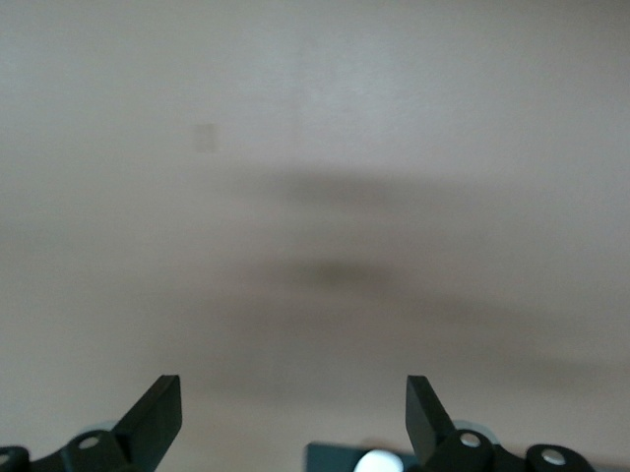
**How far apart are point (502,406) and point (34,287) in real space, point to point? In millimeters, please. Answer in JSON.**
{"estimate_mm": 600}

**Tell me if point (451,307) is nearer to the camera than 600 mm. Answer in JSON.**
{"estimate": true}

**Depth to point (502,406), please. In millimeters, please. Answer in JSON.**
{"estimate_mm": 469}

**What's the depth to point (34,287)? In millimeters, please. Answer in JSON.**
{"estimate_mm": 471}

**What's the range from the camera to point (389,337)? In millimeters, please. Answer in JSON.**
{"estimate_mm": 455}

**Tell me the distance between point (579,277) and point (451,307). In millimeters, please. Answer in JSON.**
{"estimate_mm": 141}

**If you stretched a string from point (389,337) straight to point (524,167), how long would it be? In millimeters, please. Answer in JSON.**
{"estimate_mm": 239}

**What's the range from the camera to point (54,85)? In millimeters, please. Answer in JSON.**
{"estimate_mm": 402}

